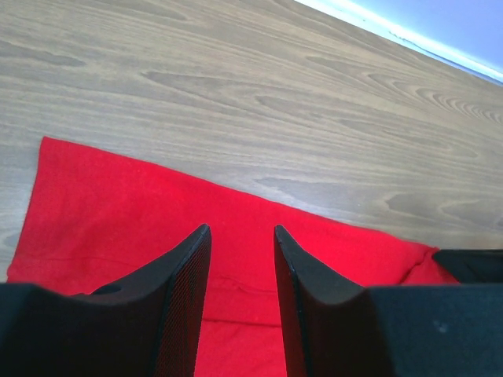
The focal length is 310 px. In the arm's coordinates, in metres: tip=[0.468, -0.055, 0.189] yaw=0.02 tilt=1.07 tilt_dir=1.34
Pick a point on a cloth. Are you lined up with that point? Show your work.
Cloth: pixel (107, 212)
Spot straight below the gripper: (180, 233)
Offset right in the picture: about -0.066 m
Offset up in the picture: about 0.019 m
Picture right, in the arm's axes = (cos(yaw), sin(yaw)) = (cos(0.02), sin(0.02)) = (1.000, 0.020)
Picture up, in the arm's axes = (-sin(yaw), cos(yaw)) = (-0.020, 1.000)
Move = offset right * picture right + offset up * picture up = -0.066 * (1.000, 0.020) + 0.019 * (-0.020, 1.000) = (-0.066, 0.018) m
New position = tip + move = (0.468, -0.055) + (-0.066, 0.018) = (0.402, -0.037) m
Length of the move = sqrt((-0.066)^2 + 0.018^2) = 0.068 m
Lined up (within 0.02 m)? 0.068 >= 0.02, so no
